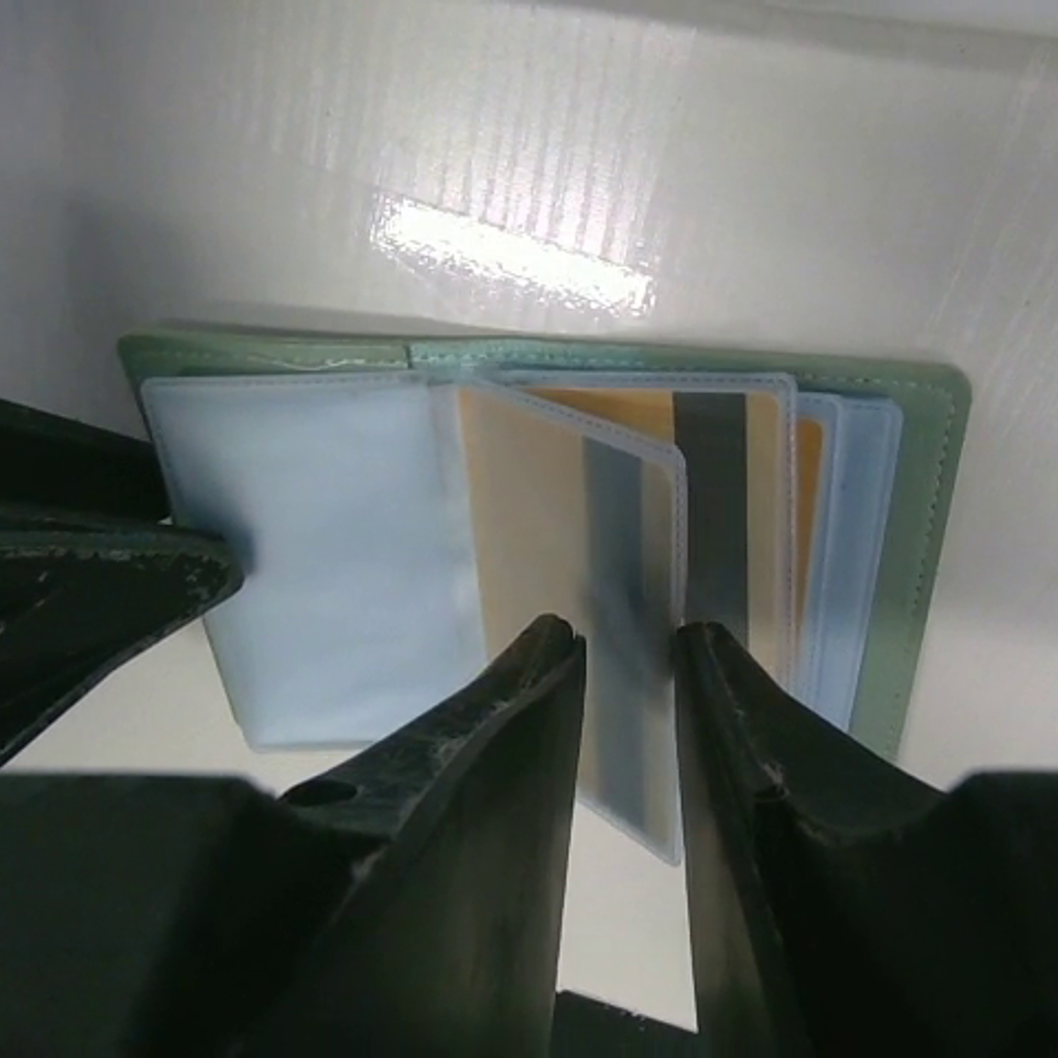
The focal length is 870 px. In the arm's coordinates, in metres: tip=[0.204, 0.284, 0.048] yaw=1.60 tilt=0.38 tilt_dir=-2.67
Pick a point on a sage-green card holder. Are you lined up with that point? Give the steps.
Sage-green card holder: pixel (926, 391)
Where the gripper would land: (635, 601)
Error right in the image ≈ 0.049 m
Error up in the image ≈ 0.034 m
Image right, in the arm's axes = (cos(yaw), sin(yaw)) = (cos(1.60), sin(1.60)) = (-0.029, 1.000)
Image up, in the arm's axes = (-sin(yaw), cos(yaw)) = (-1.000, -0.029)
Move = error right × image right + error up × image up = 0.049 × (-0.029, 1.000) + 0.034 × (-1.000, -0.029) = (-0.035, 0.048) m
New position = tip + move = (0.204, 0.284) + (-0.035, 0.048) = (0.169, 0.332) m
Distance to move = √((-0.035)² + 0.048²) = 0.059 m
Lined up (within 0.02 m)? 0.059 ≥ 0.02, so no
